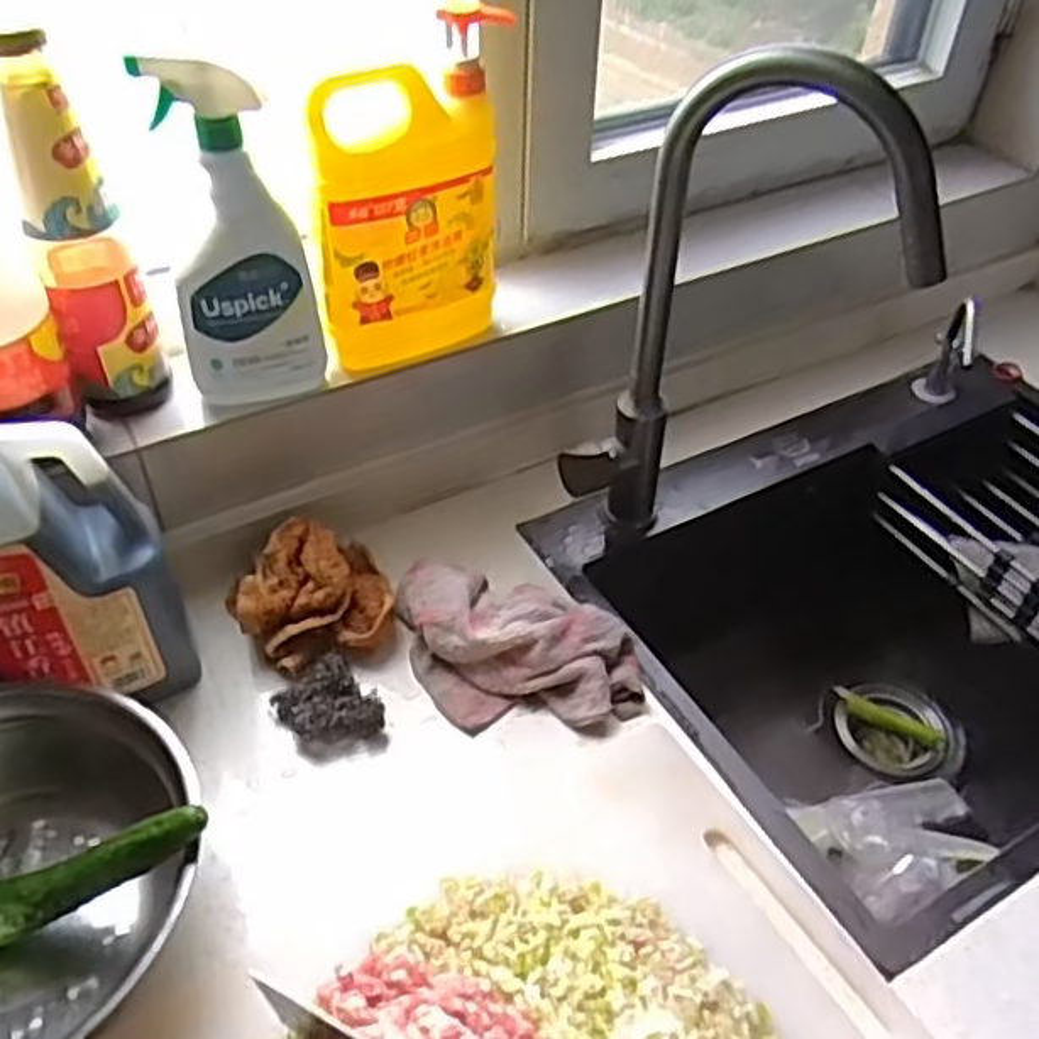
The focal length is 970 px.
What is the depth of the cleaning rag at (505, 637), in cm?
77.6
